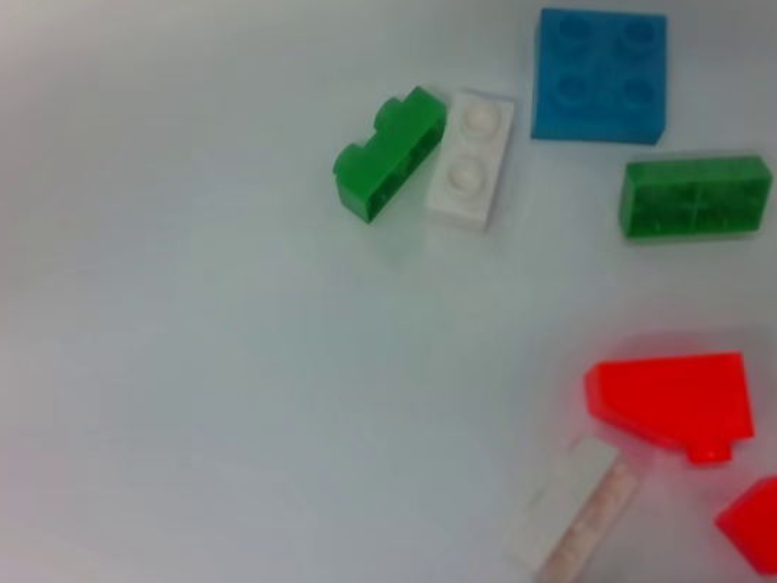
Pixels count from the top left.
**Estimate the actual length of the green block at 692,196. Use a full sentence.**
In the real world, the longest dimension of the green block at 692,196 is about 3.3 cm.

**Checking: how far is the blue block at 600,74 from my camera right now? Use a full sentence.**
In this image, the depth of the blue block at 600,74 is roughly 21.8 cm.

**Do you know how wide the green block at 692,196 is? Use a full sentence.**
The width of the green block at 692,196 is 1.9 cm.

